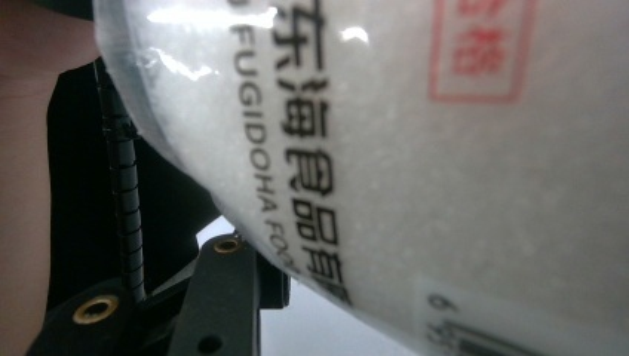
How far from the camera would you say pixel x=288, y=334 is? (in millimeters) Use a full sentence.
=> Relative to the camera, pixel x=288, y=334 sits at a depth of 244 millimeters.
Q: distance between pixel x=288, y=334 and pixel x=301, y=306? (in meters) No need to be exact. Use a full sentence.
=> The distance from pixel x=288, y=334 to pixel x=301, y=306 is 0.02 meters.
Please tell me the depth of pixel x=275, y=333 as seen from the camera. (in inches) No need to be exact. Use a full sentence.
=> From the viewpoint of this photo, pixel x=275, y=333 is 10 inches away.
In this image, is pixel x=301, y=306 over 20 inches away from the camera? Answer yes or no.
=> No.
